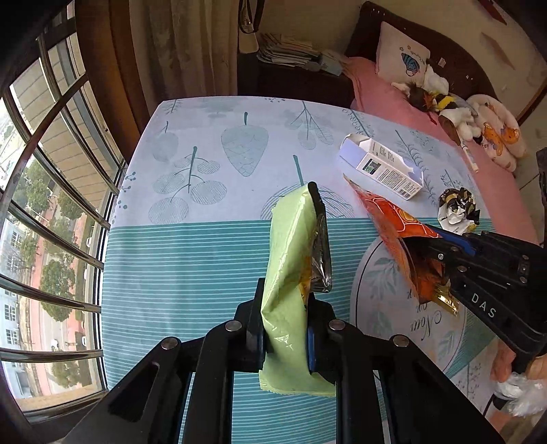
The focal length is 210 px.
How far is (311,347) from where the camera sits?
0.071 metres

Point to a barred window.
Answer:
(44, 191)

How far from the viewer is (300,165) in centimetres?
22.8

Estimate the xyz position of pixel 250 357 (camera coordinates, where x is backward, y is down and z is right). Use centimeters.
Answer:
(-6.7, 4.6, -1.2)

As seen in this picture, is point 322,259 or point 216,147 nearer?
point 322,259

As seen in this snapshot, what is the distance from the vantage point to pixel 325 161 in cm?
23.8

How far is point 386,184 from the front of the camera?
0.784ft

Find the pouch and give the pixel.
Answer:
[397, 239]

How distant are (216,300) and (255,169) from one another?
13.7cm

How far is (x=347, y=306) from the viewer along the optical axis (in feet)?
0.568

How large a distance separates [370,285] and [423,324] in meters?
0.087

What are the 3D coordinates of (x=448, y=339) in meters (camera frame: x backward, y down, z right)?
(-0.171, 0.129, 0.202)

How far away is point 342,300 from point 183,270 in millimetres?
140

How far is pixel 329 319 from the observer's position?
0.281 feet

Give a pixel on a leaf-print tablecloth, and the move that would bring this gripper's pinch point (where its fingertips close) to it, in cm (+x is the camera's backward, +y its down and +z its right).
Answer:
(212, 164), offset (-7.9, -10.9, -7.5)

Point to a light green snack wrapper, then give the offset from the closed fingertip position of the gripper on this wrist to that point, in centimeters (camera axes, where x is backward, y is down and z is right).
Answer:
(291,270), offset (4.6, -2.0, 0.4)

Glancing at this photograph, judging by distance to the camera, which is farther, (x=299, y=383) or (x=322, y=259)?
(x=322, y=259)

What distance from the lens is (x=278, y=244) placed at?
0.089m

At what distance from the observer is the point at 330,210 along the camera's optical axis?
210 mm

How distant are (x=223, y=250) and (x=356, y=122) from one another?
279mm

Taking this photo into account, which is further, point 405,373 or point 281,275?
point 281,275
